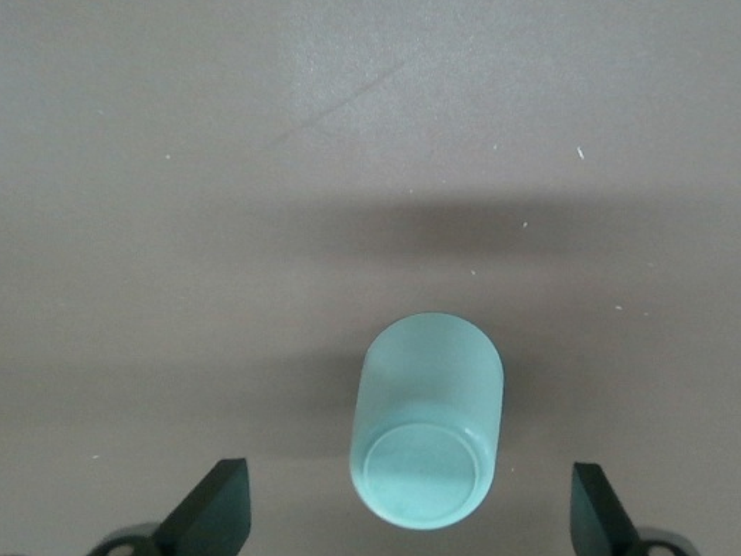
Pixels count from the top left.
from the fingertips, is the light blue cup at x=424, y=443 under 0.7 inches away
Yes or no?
No.
